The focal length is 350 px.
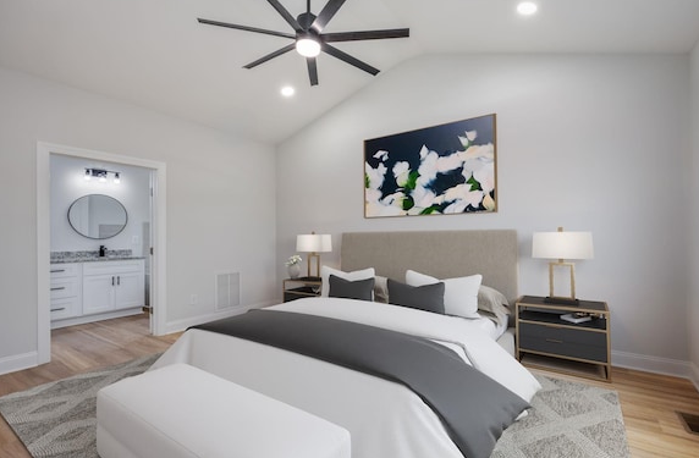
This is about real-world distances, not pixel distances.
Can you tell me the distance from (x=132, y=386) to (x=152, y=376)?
0.10 metres

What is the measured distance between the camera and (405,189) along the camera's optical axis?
4.16m

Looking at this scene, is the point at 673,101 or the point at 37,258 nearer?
the point at 673,101

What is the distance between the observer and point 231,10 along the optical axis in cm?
306

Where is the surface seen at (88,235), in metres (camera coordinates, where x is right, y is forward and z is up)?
(-4.04, 5.55, -0.10)

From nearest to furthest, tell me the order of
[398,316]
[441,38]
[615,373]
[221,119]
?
[398,316] < [615,373] < [441,38] < [221,119]

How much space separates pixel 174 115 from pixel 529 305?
448 cm

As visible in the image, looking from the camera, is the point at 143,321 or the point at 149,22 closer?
the point at 149,22

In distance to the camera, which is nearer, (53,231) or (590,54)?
(590,54)

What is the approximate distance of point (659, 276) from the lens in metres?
2.82

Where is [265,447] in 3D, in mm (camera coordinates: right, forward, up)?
(-290, 1228, -763)

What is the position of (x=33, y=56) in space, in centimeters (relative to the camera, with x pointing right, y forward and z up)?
(-275, 314, 150)

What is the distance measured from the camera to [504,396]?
5.82 ft

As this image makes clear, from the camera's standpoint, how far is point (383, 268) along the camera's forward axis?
418 centimetres

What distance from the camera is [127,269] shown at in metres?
5.41

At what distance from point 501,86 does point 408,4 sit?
127 centimetres

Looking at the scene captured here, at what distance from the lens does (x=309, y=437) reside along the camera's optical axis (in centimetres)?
129

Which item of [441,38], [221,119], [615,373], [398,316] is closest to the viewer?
[398,316]

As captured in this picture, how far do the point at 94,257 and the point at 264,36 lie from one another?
4.17 m

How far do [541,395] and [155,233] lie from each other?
13.9 ft

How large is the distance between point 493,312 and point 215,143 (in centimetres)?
405

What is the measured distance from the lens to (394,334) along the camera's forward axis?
2.04 metres

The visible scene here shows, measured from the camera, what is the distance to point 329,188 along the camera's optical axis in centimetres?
491
